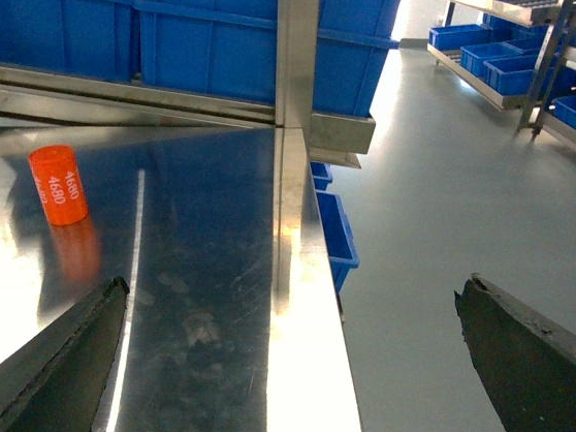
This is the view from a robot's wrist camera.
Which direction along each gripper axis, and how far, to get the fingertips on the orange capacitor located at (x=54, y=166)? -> left by 22.8 centimeters, then down by 12.8 centimeters, then forward by 32.2 centimeters
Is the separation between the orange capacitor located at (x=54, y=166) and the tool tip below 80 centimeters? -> yes
